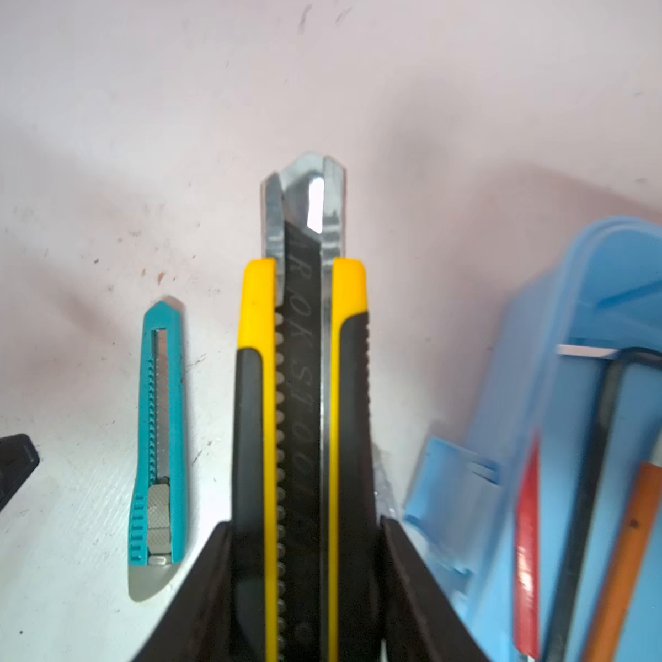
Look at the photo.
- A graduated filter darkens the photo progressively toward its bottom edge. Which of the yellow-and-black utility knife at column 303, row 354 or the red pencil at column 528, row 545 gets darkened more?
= the red pencil
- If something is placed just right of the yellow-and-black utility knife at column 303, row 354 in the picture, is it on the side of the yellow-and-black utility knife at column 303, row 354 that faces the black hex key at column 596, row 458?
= yes
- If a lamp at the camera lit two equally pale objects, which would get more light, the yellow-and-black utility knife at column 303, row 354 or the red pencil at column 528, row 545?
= the yellow-and-black utility knife
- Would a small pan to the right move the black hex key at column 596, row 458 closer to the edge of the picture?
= no
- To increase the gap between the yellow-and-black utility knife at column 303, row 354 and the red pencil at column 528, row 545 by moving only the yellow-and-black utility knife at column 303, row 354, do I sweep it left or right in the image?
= left
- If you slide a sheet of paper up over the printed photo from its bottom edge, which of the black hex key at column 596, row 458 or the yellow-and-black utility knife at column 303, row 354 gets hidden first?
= the black hex key
